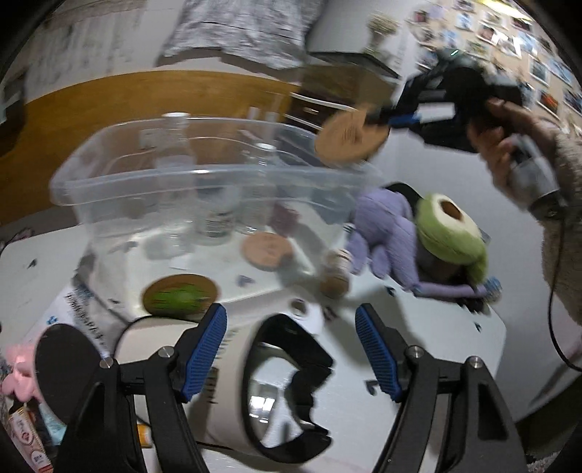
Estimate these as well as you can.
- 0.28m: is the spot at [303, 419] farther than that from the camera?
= no
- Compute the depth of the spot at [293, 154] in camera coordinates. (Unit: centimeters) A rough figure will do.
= 42
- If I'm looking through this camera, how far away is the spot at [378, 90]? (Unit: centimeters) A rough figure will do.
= 54
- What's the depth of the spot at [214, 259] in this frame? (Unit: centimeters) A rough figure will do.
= 24
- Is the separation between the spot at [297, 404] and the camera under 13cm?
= no
